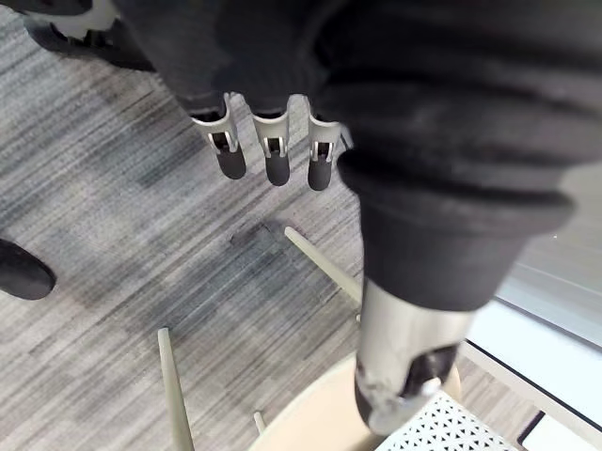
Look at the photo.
**Question:** In terms of distance from the camera, does the point at x=183, y=170 exceed the point at x=242, y=78? Return a boolean.
**Answer:** True

**Question:** Distance from camera to the point at x=457, y=294: does it exceed 100 mm? Return a boolean.
**Answer:** False

**Question:** As seen in the photo, which lies farther from the camera: the point at x=269, y=147 or the point at x=64, y=240?
**Answer:** The point at x=64, y=240.

**Question:** The point at x=20, y=341 is less than 300 mm from camera, true? Return a boolean.
**Answer:** False

**Question:** Guess how far the point at x=309, y=396 is from the lens. Report lengths in millimetres.
**Answer:** 296 mm.

**Question:** In three-dimensional space, how far apart are the point at x=242, y=78 and the point at x=309, y=396 in millimetres?
**Answer:** 306 mm.

**Question:** Find the real distance, not the image one, between the point at x=64, y=240 and the point at x=183, y=170. Report lengths in millimetres.
**Answer:** 230 mm.

**Question:** How far apart are the point at x=457, y=294 and the point at x=269, y=147 in real space, point to point in millimetres?
**Answer:** 123 mm.

